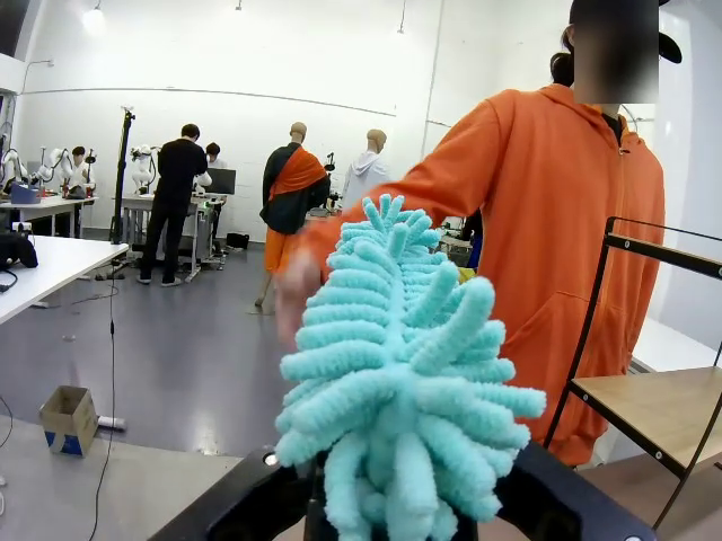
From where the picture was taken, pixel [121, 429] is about 161.6cm away.
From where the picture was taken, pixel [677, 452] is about 27.5cm away.
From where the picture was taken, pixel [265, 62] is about 528.7cm away.
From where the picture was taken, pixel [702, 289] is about 175.8cm away.
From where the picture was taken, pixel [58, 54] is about 466.8cm away.
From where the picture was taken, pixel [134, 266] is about 422.8cm away.
